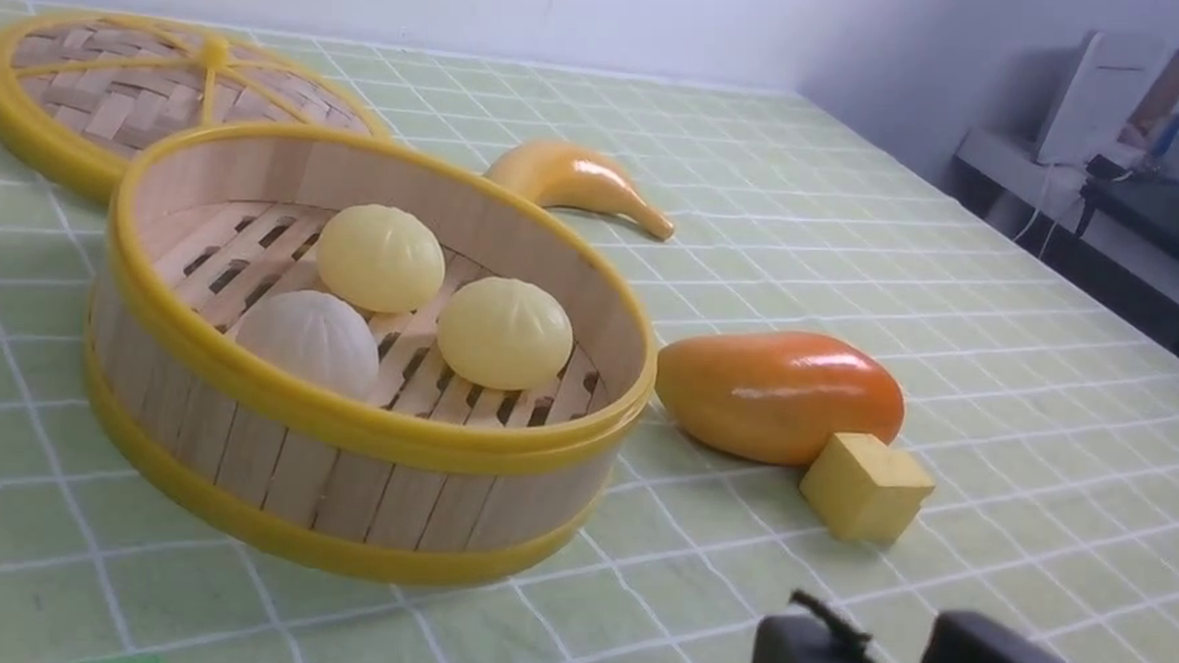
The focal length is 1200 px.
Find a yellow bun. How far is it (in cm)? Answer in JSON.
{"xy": [380, 250], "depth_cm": 47.4}
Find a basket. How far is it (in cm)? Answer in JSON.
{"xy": [421, 485], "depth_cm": 38.4}
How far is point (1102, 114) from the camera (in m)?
1.61
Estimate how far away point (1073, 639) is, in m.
0.52
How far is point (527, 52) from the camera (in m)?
1.00
